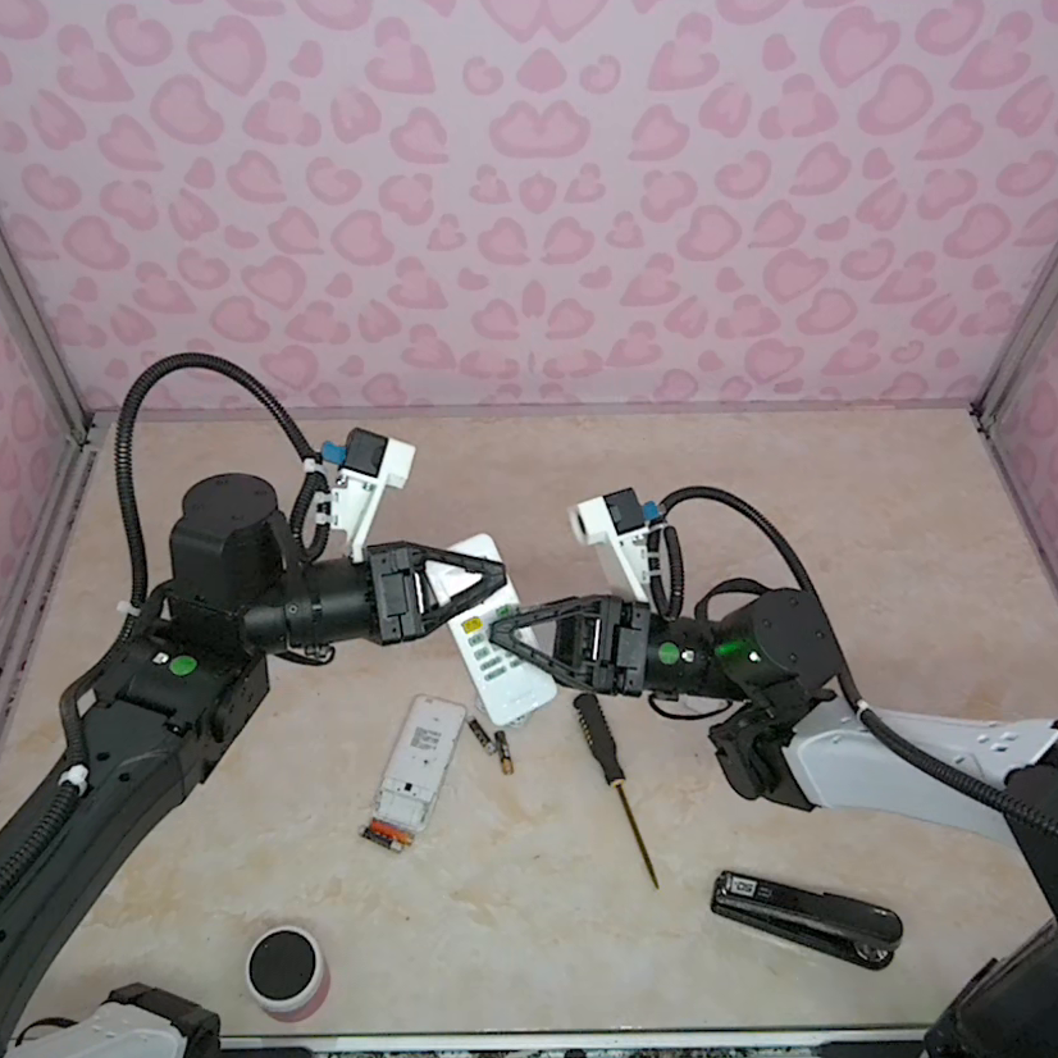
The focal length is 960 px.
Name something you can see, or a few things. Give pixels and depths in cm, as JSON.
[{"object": "white remote control", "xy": [427, 742], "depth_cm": 92.3}, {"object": "black stapler", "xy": [863, 934], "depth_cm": 79.4}, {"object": "pink black tape roll", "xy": [286, 971], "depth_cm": 76.6}]
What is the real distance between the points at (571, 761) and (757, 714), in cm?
31.1
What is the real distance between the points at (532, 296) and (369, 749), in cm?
55.0
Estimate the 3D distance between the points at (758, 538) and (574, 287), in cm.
46.7
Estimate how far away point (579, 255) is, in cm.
109.0
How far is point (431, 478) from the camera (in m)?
1.16
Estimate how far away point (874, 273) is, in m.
1.12
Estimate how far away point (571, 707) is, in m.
0.95
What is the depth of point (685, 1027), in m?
0.79
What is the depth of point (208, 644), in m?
0.58
